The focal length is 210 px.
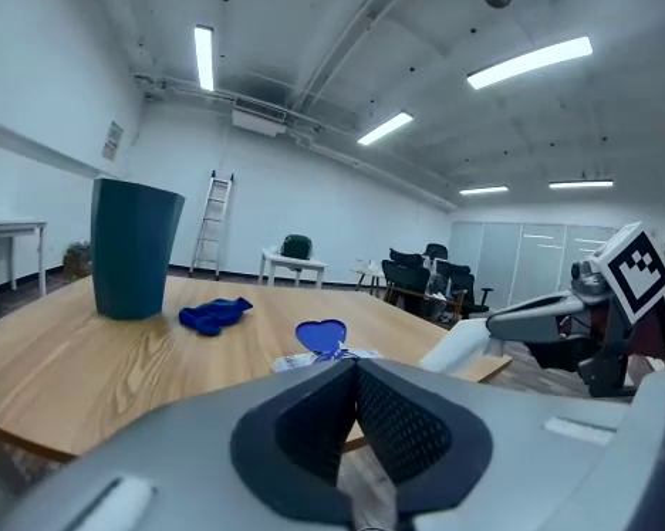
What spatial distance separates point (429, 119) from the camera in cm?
327.6

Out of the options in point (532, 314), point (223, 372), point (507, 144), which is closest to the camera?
point (532, 314)

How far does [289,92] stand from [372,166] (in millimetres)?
2233

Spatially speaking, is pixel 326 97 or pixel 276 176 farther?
pixel 276 176

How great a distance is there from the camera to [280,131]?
3.414m

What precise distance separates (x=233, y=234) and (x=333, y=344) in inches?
151.62

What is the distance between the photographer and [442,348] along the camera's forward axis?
20.4 centimetres

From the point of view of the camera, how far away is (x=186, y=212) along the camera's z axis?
10.945 ft

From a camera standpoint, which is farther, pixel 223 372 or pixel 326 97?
pixel 326 97

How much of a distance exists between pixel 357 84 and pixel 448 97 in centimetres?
149.8

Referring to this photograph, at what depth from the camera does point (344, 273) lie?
4.734m

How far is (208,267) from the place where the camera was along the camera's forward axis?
3621 millimetres

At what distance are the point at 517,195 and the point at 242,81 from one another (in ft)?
21.814

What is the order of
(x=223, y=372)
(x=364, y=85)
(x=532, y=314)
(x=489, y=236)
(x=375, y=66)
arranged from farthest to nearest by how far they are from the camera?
1. (x=489, y=236)
2. (x=364, y=85)
3. (x=375, y=66)
4. (x=223, y=372)
5. (x=532, y=314)

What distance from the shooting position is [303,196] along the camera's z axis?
4.164m

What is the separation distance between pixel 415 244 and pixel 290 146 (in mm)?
3961

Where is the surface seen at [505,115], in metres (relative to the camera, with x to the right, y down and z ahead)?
(2.893, -2.547, 2.440)

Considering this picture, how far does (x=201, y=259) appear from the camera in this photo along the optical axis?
11.548 feet

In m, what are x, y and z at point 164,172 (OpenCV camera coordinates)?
(-2.970, -1.561, 3.042)

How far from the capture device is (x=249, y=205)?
3.779 m

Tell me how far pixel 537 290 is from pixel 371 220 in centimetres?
422.7

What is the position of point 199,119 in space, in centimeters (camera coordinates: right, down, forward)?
(-250.7, -261.8, 312.7)

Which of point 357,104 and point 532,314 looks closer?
point 532,314
